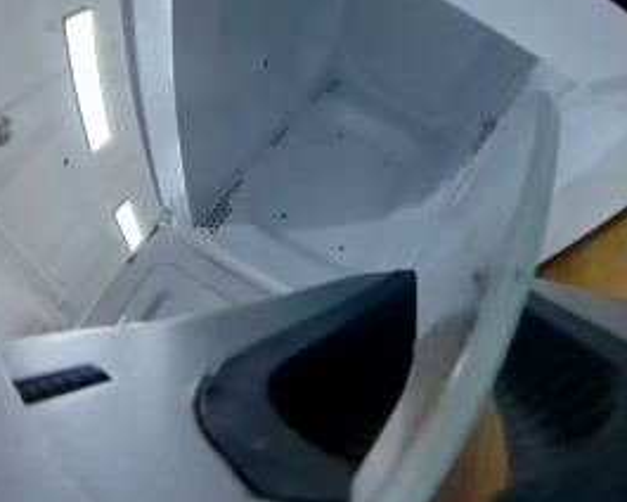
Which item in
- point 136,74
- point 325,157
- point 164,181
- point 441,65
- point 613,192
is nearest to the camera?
point 613,192

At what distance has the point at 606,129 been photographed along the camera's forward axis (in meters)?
0.08

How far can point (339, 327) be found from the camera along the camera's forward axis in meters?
0.09

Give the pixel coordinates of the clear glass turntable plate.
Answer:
[479, 219]

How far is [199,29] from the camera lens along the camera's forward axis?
0.16 m

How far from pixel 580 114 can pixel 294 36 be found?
28.2 centimetres

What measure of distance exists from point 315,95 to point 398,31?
128 mm

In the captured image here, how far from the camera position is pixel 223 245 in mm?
329

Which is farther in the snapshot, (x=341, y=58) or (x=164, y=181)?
(x=341, y=58)

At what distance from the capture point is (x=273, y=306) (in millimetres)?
96

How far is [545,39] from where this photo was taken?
2.76 inches

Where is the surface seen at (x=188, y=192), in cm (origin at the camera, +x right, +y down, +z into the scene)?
(-9.2, -3.8, 27.5)

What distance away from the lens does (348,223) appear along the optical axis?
371 millimetres

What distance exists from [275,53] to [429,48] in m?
0.16

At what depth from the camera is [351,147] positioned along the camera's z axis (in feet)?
1.32

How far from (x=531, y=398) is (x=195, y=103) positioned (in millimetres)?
214

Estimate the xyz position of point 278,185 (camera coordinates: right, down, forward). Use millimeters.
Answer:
(-36, -61, 362)

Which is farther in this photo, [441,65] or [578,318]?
[441,65]
